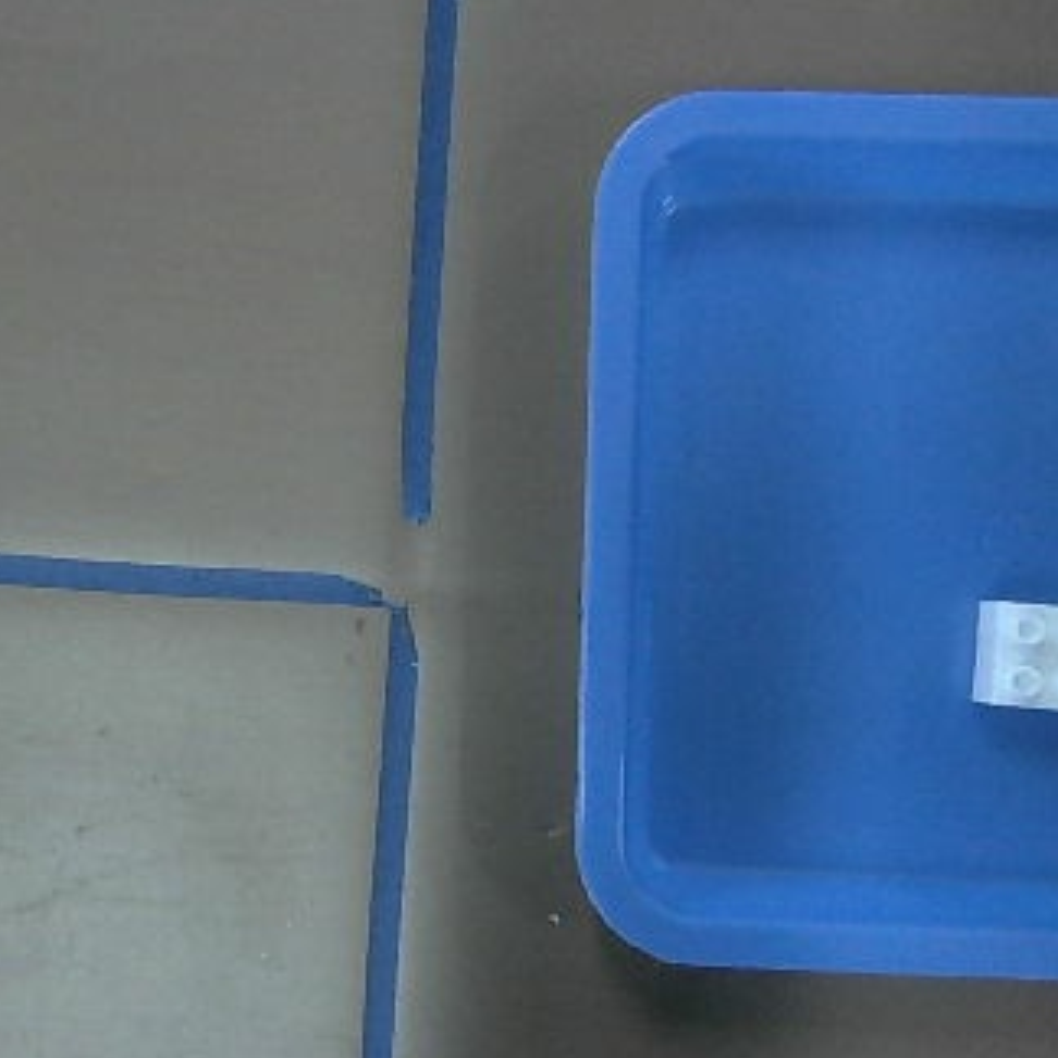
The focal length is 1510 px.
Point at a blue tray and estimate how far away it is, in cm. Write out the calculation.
Location: (938, 357)
Endpoints: (1005, 975), (1025, 100)
Apparent size = sqrt((1025 - 1005)**2 + (975 - 100)**2) = 875 px
True size ~ 26.4 cm
Distance = focal length * true size / apparent size = 1510 * 26.4 / 875 = 45.6 cm
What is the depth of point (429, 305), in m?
0.495
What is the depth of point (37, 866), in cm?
49.7
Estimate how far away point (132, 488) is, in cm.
49.8
